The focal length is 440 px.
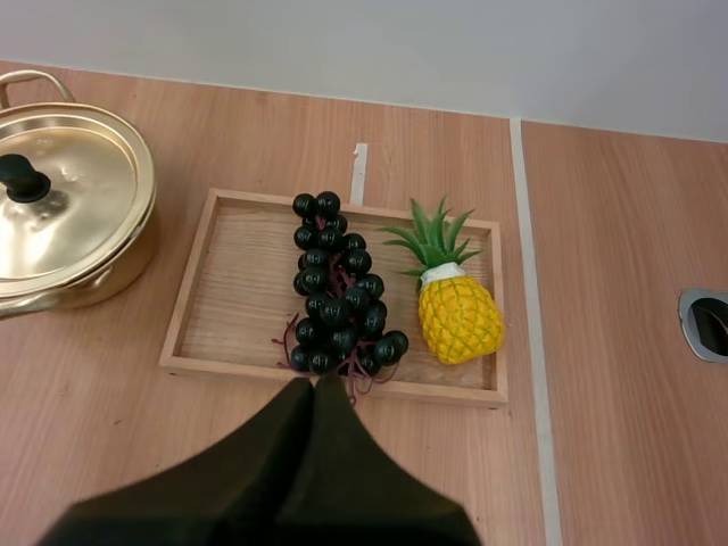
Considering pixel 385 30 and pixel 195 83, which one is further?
pixel 195 83

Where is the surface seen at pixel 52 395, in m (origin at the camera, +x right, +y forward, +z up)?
(-0.239, 0.332, -0.090)

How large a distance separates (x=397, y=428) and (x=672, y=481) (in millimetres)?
218

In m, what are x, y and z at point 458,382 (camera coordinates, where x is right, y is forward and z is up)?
(0.073, 0.350, -0.084)

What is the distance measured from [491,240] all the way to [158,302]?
29.2 cm

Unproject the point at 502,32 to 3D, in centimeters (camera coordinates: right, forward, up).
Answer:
(12.2, 39.2, 22.0)

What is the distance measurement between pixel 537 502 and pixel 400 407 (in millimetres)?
122

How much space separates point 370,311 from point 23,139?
0.305 metres

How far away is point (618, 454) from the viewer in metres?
0.344

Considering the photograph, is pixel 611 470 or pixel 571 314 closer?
pixel 611 470

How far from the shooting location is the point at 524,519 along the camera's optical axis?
0.320 metres

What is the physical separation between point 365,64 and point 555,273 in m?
0.274

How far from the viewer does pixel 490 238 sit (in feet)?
1.295

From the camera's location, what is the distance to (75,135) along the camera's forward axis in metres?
0.349

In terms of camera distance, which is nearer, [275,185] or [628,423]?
[628,423]

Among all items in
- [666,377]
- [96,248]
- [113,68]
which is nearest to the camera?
[96,248]

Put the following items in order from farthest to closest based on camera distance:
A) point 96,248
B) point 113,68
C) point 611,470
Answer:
point 113,68
point 611,470
point 96,248

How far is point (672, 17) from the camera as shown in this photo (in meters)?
0.369

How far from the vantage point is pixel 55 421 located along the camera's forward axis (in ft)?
1.066

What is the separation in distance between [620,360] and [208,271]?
361 mm

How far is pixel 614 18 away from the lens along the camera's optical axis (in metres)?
0.373

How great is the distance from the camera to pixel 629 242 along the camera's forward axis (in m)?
0.426

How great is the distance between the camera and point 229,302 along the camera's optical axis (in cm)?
36.5
